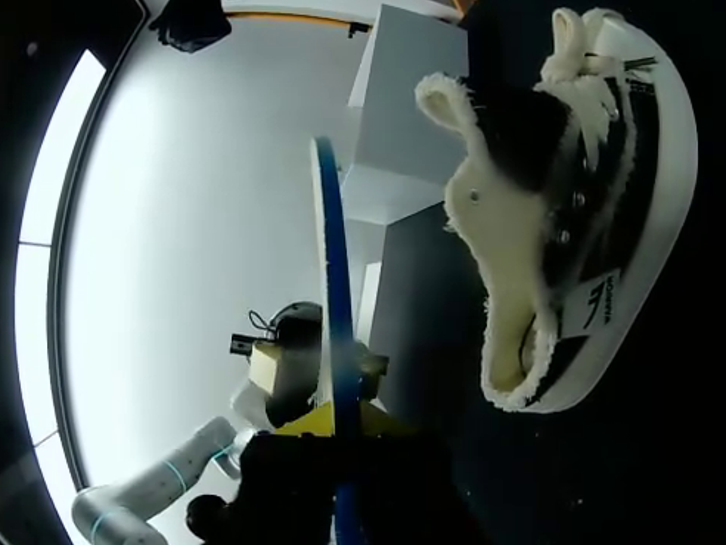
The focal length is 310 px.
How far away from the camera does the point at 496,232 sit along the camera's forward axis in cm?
17.5

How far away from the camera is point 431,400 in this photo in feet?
1.184

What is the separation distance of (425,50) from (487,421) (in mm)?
457

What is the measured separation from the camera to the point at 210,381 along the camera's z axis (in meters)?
1.342

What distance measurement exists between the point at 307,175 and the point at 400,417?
125.9 cm

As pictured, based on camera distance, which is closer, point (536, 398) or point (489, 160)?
point (489, 160)

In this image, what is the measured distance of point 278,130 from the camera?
4.623 feet

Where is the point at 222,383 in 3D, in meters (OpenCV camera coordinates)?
(-0.696, 0.542, 1.353)

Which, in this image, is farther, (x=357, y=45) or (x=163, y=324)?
(x=357, y=45)

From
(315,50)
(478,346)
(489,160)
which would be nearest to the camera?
(489,160)

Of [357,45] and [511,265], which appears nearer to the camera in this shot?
[511,265]

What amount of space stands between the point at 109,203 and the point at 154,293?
59.0 centimetres

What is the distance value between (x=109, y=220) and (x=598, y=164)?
1.857 m

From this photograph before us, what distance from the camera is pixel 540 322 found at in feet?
0.376

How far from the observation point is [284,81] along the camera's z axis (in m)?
1.405

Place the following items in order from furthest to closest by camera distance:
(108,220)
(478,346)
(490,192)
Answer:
1. (108,220)
2. (478,346)
3. (490,192)

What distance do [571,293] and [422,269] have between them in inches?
14.03

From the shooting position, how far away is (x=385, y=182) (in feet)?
1.267

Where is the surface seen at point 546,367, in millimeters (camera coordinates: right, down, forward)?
(91, 45, 128)

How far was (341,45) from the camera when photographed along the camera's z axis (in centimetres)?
144.2

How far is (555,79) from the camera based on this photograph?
10.6 centimetres

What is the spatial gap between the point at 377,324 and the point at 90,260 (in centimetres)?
161.9

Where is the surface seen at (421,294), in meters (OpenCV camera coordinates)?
(0.088, 0.033, 0.461)
